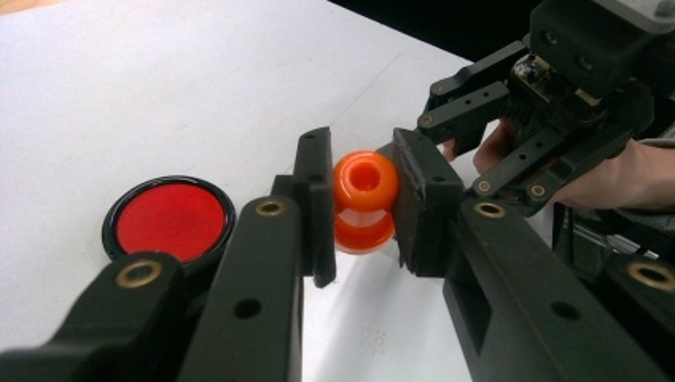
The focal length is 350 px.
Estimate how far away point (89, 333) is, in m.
0.046
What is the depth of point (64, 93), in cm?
25.6
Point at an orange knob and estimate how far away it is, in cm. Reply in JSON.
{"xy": [363, 172], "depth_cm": 10.2}
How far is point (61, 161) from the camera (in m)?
0.216
